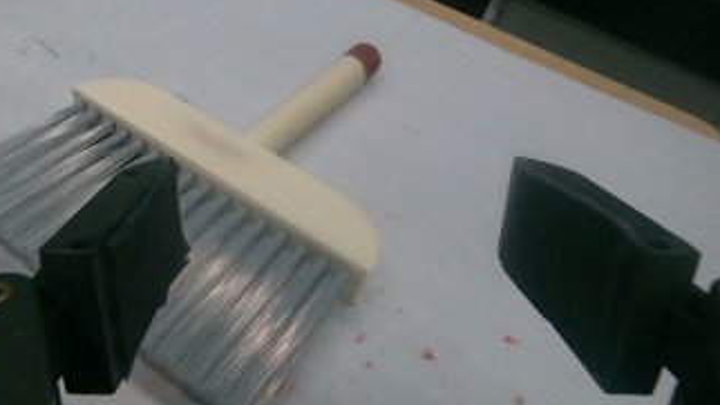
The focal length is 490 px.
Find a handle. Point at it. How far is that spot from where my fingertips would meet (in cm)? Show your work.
Where the fingertips would meet: pixel (341, 202), depth ≈ 11.2 cm
Handle: pixel (276, 130), depth ≈ 24.9 cm
Ahead = object depth - fingertip depth = 24.9 - 11.2 = 13.7 cm
Right of the fingertips ≈ -2.3 cm
Down from the fingertips ≈ -2.9 cm
Total distance = √(ahead² + right² + down²) = √(13.7² + (-2.3)² + (-2.9)²) = 14.2 cm
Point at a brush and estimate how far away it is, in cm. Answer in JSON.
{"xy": [278, 236], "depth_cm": 20.1}
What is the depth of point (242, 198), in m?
0.204
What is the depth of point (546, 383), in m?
0.190
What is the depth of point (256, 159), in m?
0.217
